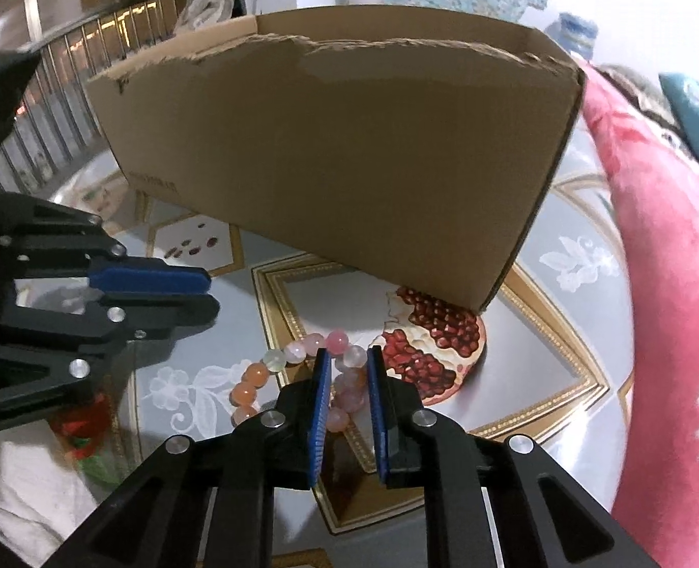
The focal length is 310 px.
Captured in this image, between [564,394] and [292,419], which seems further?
[564,394]

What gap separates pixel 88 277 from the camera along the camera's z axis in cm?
11.0

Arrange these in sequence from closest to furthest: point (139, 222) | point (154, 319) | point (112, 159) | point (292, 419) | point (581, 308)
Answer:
point (292, 419)
point (154, 319)
point (581, 308)
point (139, 222)
point (112, 159)

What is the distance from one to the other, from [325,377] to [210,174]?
0.445 feet

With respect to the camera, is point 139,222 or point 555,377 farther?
point 139,222

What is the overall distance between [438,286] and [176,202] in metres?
0.207

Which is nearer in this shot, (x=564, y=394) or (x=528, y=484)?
(x=528, y=484)

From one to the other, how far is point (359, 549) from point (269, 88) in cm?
18.8

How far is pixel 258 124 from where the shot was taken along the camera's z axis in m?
0.117

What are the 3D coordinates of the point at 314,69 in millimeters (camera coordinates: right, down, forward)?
(-12, -71, 86)

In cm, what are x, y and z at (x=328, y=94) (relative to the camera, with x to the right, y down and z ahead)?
(-0.7, -6.5, 9.3)

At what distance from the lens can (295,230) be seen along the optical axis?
174 mm

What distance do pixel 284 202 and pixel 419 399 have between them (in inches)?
4.58

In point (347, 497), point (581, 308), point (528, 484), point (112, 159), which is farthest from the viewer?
point (112, 159)

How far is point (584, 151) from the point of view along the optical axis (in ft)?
0.833

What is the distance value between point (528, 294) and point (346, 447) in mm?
129

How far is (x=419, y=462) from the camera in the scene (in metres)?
0.069

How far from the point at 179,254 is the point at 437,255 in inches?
6.69

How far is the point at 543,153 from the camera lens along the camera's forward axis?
7.5 cm

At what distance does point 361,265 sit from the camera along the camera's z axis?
0.564ft

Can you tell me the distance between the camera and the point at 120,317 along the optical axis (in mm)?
113

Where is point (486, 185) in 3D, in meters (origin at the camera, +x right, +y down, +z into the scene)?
(0.046, -0.034, 0.096)

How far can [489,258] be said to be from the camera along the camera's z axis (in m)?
0.122
